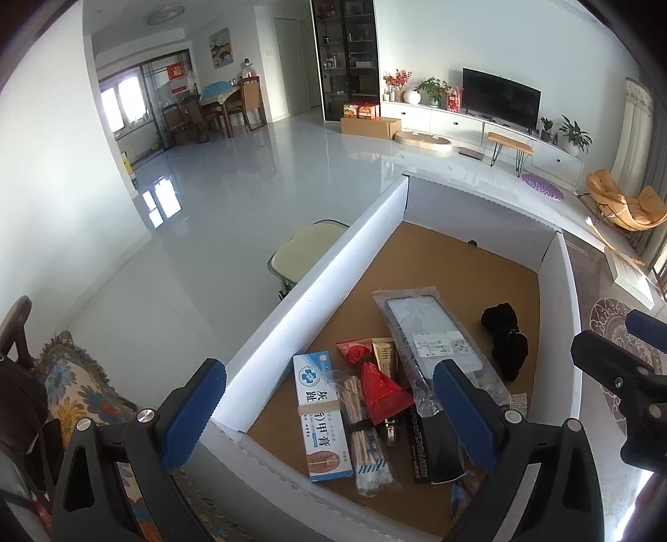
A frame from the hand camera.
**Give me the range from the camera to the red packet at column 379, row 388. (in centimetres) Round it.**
23

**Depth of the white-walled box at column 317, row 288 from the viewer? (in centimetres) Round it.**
28

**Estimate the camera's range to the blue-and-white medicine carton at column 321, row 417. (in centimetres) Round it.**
24

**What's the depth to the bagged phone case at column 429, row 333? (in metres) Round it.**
0.26

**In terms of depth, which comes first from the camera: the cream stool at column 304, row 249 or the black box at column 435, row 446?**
black box

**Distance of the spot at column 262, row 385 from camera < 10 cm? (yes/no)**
no

